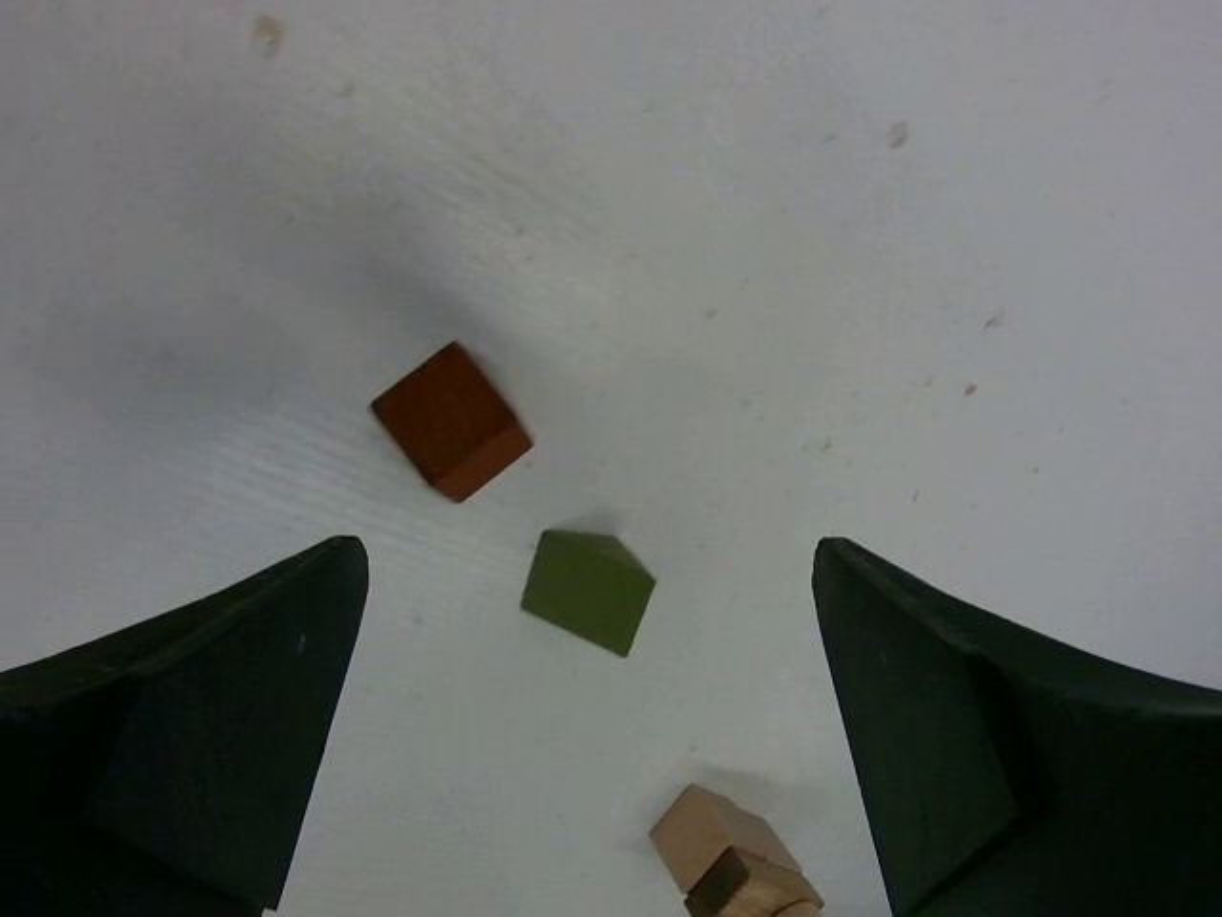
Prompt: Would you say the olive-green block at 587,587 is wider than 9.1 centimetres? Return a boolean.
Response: false

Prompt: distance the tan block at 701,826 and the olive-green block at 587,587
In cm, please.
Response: 13.8 centimetres

